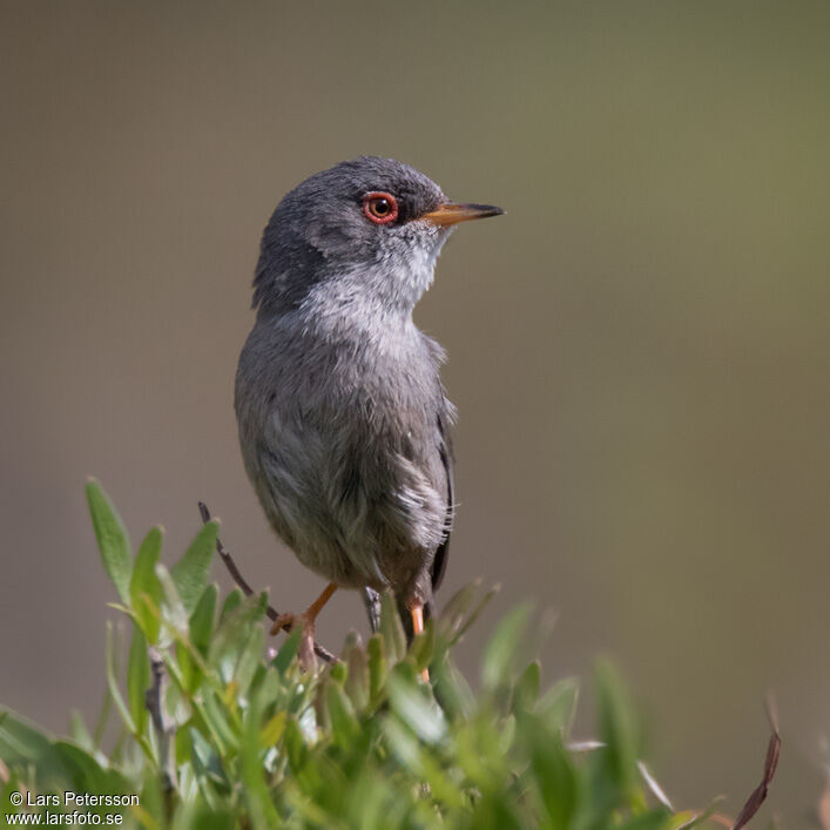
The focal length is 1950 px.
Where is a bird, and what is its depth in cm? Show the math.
Location: (351, 385)
Endpoints: (309, 663), (351, 160)
Size in the image = √((351 − 309)² + (663 − 160)²) = 505 px
Physical size ≈ 7.5 cm
Depth = focal length × physical size / size in the image = 1950 × 7.5 / 505 = 29.0 cm
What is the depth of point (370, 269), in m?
0.298
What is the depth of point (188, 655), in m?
0.164
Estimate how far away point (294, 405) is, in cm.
28.1
